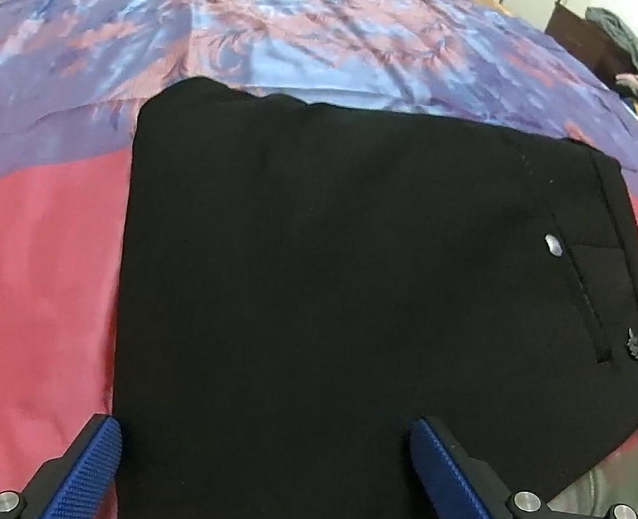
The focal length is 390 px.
Seen from the camera, of pixel column 281, row 415 and pixel column 234, row 202 the further one is pixel column 234, row 202.
Of the pair pixel column 242, row 191 and pixel column 87, row 199, the one farther out is pixel column 87, row 199.
Seen from the camera, pixel column 36, row 369 lies at a depth of 5.0 in.
Measured from the camera, pixel column 490, row 128 is 8.1 in away.
The camera sees pixel column 262, row 347 at a depth of 4.9 in.
As the crow flies, pixel column 242, row 191 to pixel column 36, row 369 is 4.6 in.
The distance from pixel column 262, row 347 to pixel column 234, row 202 is 2.4 in.
